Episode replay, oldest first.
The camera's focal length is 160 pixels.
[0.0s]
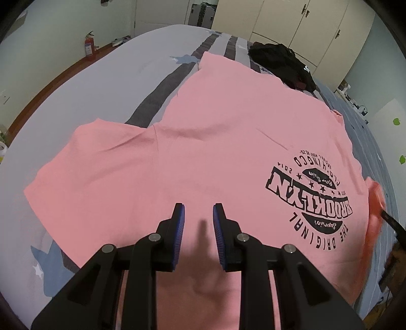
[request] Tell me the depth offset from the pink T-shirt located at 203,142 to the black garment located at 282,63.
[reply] Roughly 239 millimeters farther from the camera.
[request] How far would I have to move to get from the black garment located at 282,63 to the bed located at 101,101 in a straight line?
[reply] approx 631 millimeters
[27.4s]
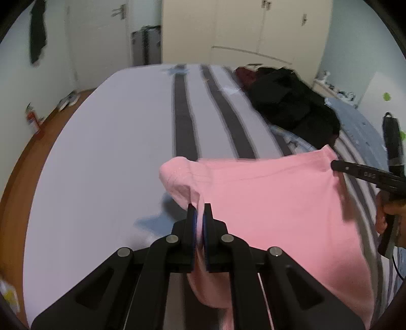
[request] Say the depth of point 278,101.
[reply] The camera is 290 millimeters from point 278,101.
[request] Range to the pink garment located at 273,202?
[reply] Its depth is about 171 millimeters.
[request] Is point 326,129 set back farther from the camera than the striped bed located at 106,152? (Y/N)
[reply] Y
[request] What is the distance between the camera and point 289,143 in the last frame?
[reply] 284 millimeters, roughly.
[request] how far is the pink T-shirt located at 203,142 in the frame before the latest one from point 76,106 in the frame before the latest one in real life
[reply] Around 265 millimeters, point to point.
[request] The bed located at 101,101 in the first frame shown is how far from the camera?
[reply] 240 millimeters, roughly.
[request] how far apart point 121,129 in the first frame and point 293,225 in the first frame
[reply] Roughly 273 millimeters in a straight line.
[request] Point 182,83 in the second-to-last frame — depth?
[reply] The depth is 300 millimeters.
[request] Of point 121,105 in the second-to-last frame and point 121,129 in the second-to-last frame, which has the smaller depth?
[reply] That would be point 121,129 in the second-to-last frame.
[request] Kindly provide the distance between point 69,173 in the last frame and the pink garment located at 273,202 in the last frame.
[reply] Close to 310 millimeters.
